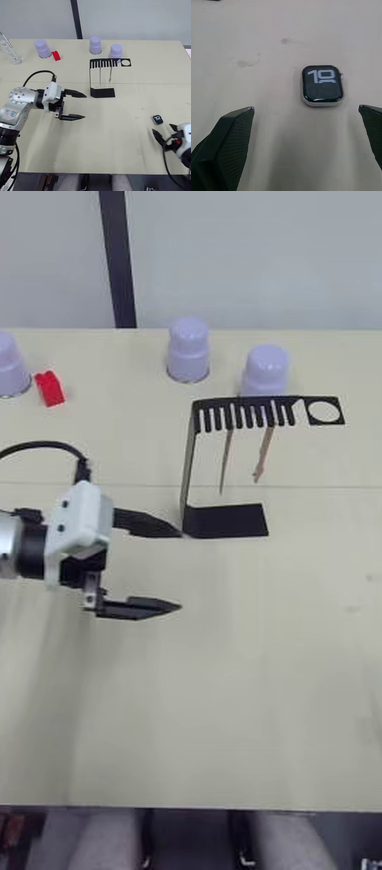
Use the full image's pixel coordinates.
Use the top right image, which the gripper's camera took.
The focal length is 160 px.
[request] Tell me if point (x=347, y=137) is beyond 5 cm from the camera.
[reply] Yep.
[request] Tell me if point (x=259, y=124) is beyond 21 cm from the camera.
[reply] Nope.
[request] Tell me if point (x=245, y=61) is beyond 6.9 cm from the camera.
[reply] Yep.
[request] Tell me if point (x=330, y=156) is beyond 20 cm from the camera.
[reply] Nope.
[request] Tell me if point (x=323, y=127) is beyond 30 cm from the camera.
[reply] Nope.
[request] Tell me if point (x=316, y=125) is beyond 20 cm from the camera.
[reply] Nope.
